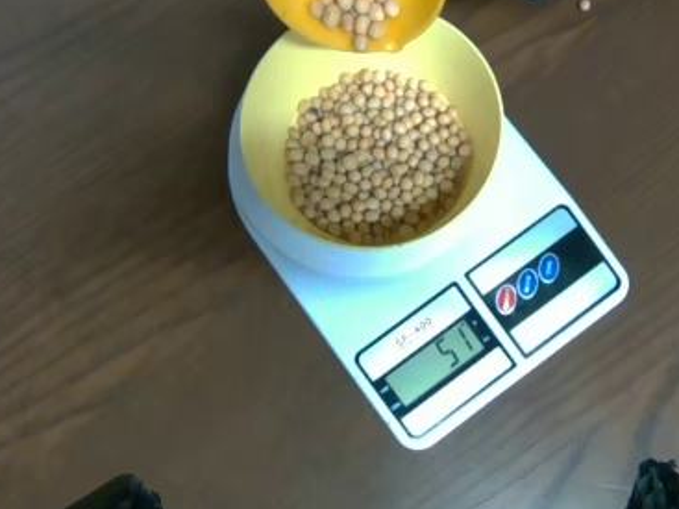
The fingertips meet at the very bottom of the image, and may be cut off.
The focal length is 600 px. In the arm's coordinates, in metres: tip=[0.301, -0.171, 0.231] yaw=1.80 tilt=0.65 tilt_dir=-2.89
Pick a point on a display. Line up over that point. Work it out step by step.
Display: at (457, 347)
Where the gripper would land: (399, 443)
Offset right in the image ≈ 0.030 m
Offset up in the image ≈ 0.049 m
Image right, in the arm's axes = (cos(yaw), sin(yaw)) = (cos(1.80), sin(1.80)) = (-0.227, 0.974)
Image up, in the arm's axes = (-sin(yaw), cos(yaw)) = (-0.974, -0.227)
Move = offset right × image right + offset up × image up = 0.030 × (-0.227, 0.974) + 0.049 × (-0.974, -0.227) = (-0.055, 0.018) m
Target = tip + move = (0.301, -0.171) + (-0.055, 0.018) = (0.246, -0.153) m
Distance to move = √((-0.055)² + 0.018²) = 0.058 m
Lined up before the move (within 0.02 m)? 0.058 ≥ 0.02, so no
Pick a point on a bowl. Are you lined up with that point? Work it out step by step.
Bowl: at (441, 60)
Where the gripper would land: (399, 443)
Offset right in the image ≈ 0.020 m
Offset up in the image ≈ 0.185 m
Image right, in the arm's axes = (cos(yaw), sin(yaw)) = (cos(1.80), sin(1.80)) = (-0.227, 0.974)
Image up, in the arm's axes = (-sin(yaw), cos(yaw)) = (-0.974, -0.227)
Move = offset right × image right + offset up × image up = 0.020 × (-0.227, 0.974) + 0.185 × (-0.974, -0.227) = (-0.185, -0.023) m
Target = tip + move = (0.301, -0.171) + (-0.185, -0.023) = (0.116, -0.194) m
Distance to move = √((-0.185)² + (-0.023)²) = 0.186 m
Lined up (within 0.02 m)? 0.186 ≥ 0.02, so no
